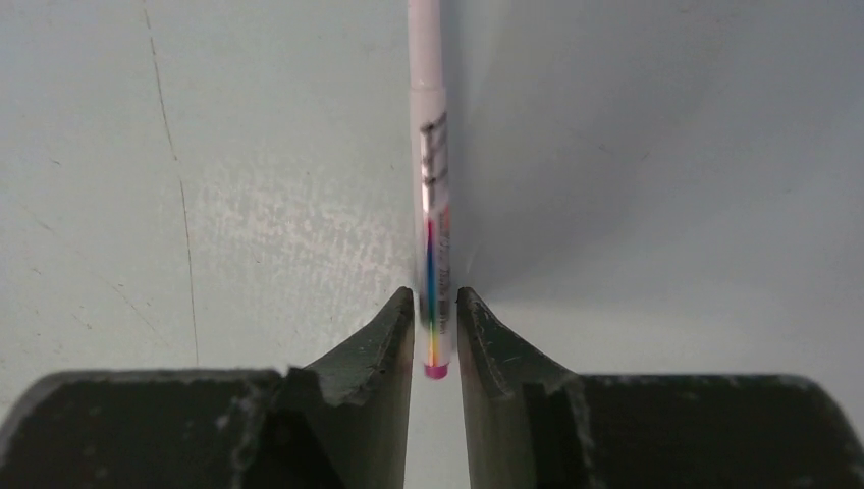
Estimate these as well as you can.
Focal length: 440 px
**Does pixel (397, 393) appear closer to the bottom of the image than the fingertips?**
yes

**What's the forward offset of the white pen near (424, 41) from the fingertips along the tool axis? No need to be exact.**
about 34 millimeters

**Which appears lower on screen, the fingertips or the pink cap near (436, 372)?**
the pink cap near (436, 372)

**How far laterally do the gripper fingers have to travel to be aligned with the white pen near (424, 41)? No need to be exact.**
2 millimeters left

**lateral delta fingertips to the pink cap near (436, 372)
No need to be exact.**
1 millimeter right

